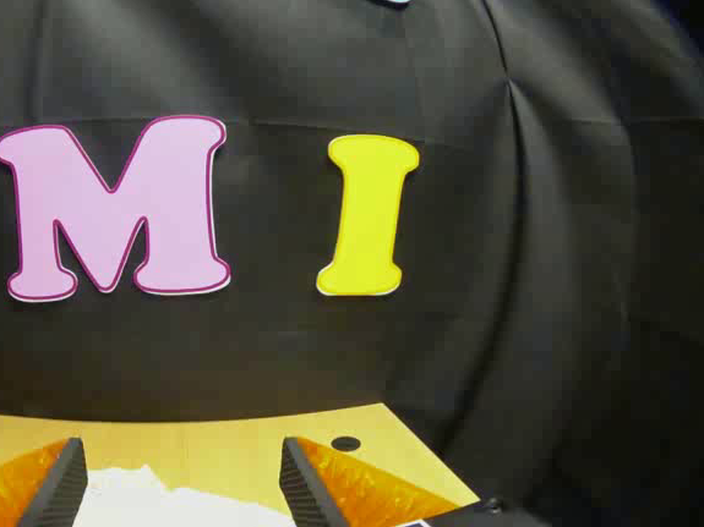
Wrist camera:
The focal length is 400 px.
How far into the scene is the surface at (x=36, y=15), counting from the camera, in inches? 14.5 in
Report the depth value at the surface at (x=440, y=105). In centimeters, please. 74.5 cm
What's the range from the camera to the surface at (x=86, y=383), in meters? 0.558 m
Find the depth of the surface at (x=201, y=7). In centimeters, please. 51.1 cm
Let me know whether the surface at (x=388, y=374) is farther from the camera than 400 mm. yep
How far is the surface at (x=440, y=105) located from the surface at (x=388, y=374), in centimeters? 63.4 cm
